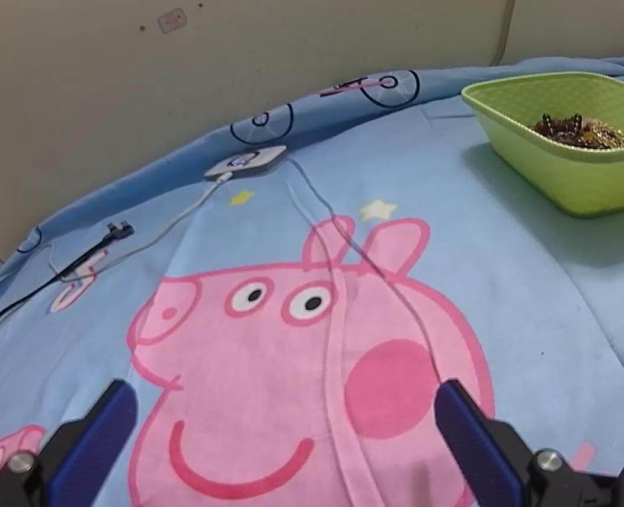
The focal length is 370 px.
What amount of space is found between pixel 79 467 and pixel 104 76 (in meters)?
0.479

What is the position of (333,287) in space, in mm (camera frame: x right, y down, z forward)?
(12, 19, 210)

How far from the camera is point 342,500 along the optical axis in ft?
0.374

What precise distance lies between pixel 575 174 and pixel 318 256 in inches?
6.64

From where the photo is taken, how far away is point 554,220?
0.630ft

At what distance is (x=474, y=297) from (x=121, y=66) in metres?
0.463

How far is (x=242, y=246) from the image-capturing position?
280mm

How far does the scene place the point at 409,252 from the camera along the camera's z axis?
0.699ft

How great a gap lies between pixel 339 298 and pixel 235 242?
120 mm

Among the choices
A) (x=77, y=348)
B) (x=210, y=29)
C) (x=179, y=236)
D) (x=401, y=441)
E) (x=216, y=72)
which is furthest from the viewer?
(x=216, y=72)

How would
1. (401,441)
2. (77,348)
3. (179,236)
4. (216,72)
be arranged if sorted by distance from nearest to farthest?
(401,441) → (77,348) → (179,236) → (216,72)

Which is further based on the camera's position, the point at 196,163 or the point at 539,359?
the point at 196,163

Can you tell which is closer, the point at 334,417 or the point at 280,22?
the point at 334,417

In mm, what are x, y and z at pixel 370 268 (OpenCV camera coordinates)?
(34, 8, 213)

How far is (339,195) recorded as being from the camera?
0.293m

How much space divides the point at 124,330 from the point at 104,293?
8.3 cm

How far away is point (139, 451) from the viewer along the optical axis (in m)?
0.155

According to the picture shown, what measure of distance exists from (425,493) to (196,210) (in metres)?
0.334

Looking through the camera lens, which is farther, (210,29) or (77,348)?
(210,29)

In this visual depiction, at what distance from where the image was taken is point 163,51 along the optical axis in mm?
375

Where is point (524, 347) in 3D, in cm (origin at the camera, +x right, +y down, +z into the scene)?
(9.5, 3.9, 13.9)

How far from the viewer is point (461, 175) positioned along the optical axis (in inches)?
10.31

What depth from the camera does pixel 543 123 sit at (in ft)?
0.834
